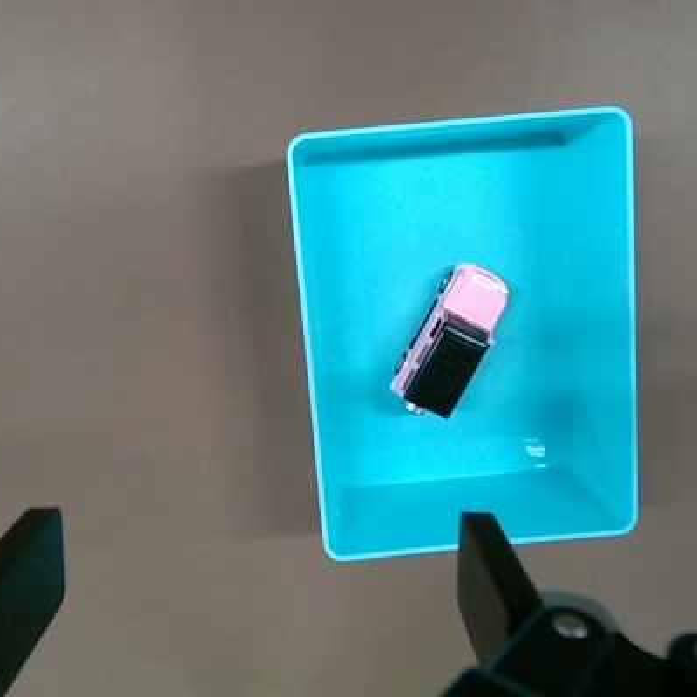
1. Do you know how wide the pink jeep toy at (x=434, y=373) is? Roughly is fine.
about 5 cm
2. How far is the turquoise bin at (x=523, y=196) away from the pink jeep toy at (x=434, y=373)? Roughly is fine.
about 17 cm
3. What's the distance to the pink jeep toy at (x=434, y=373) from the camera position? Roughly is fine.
about 55 cm
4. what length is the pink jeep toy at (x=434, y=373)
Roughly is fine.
about 13 cm
